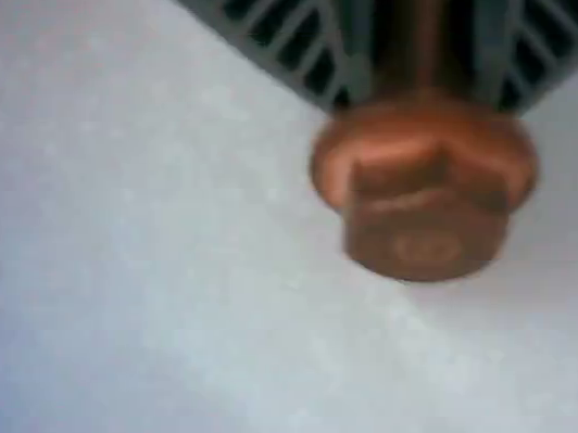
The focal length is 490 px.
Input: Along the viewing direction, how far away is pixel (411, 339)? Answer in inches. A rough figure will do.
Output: 5
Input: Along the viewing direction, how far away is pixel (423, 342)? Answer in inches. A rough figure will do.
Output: 5
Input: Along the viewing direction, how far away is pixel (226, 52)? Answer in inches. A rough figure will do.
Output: 5
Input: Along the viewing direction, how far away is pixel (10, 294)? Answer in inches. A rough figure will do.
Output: 6
